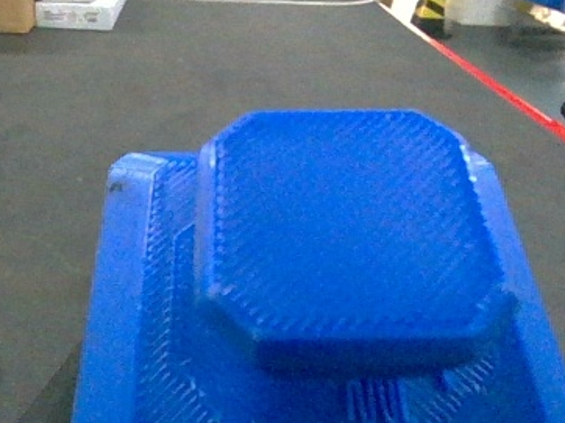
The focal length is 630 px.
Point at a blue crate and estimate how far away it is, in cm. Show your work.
Position in the image: (429, 397)
Edge pixels: (88, 327), (550, 327)
Span in the image = 550 - 88 = 462 px
True span: about 5.1 cm
Distance from the camera = focal length * true span / span in the image = 630 * 5.1 / 462 = 7.0 cm
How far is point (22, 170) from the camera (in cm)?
66.3
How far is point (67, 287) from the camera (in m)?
0.491
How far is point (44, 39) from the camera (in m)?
1.088
